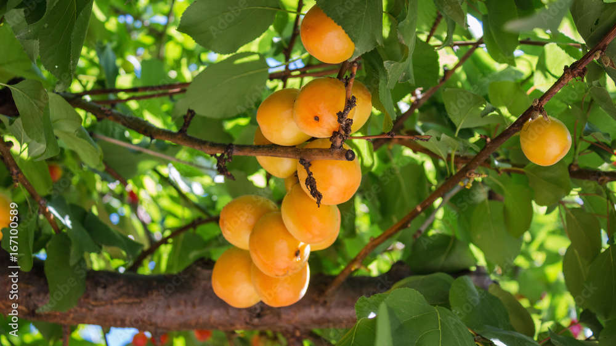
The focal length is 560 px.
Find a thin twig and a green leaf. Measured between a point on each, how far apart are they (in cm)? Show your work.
Thin twig: pixel (205, 144), depth ≈ 35.5 cm
Green leaf: pixel (228, 86), depth ≈ 42.2 cm
Offset across the image ≈ 4.8 cm
Depth offset = 42.2 - 35.5 = 6.7 cm
Distance = √(offset across the image² + depth offset²) = √(4.8² + 6.7²) = 8.2 cm
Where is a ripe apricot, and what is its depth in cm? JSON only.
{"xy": [332, 176], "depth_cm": 32.3}
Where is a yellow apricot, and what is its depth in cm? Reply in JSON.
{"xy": [276, 247], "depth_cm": 36.0}
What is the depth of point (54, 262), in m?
0.44
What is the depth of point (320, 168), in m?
0.32
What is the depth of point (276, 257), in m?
0.36
